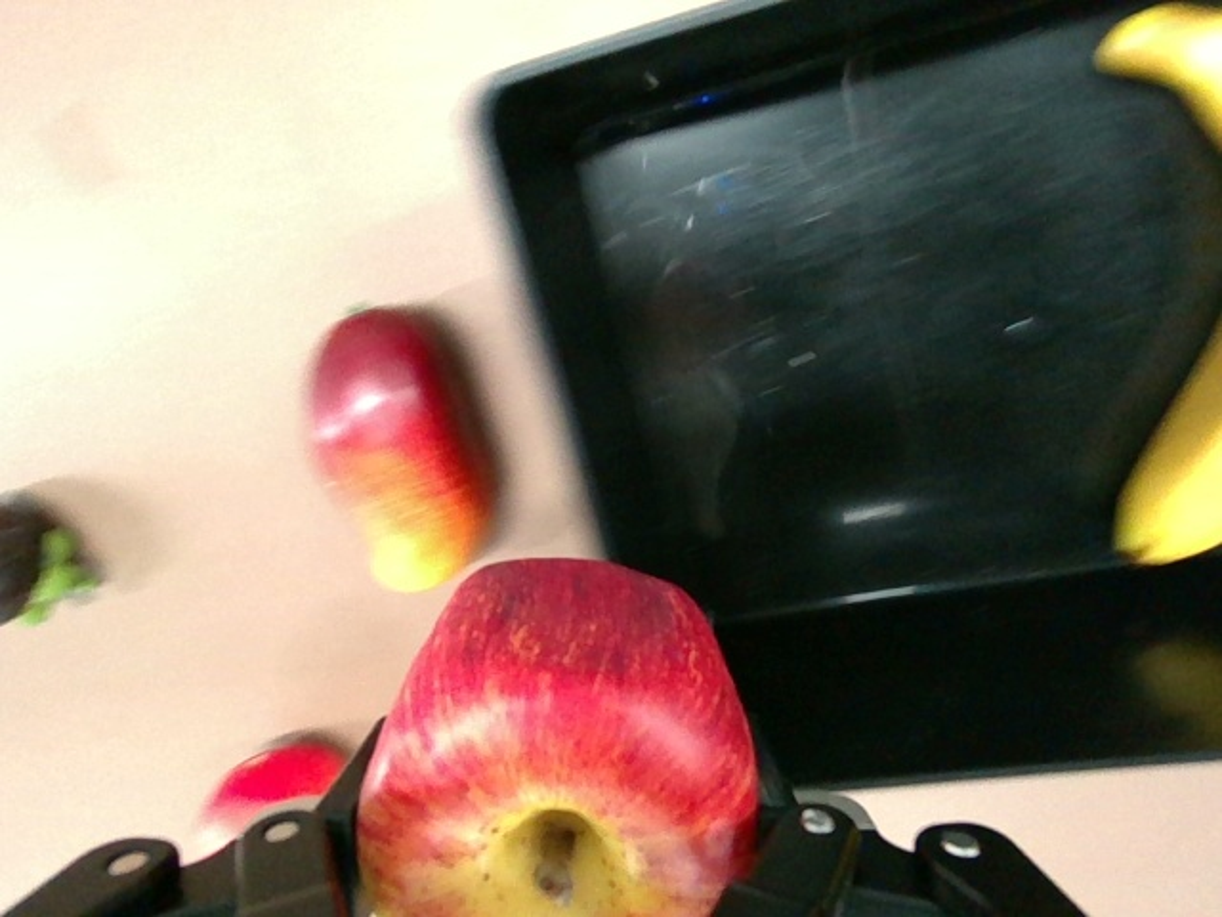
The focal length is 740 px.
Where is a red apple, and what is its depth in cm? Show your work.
Location: (562, 768)
Endpoints: (380, 738), (751, 738)
Size in the image = 751 − 380 = 371 px
True size ≈ 5.8 cm
Depth = focal length × true size / size in the image = 740 × 5.8 / 371 = 11.6 cm
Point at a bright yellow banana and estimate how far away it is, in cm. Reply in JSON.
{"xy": [1169, 514], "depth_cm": 27.1}
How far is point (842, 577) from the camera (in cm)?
33.1
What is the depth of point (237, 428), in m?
0.345
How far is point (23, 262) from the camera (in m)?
0.326
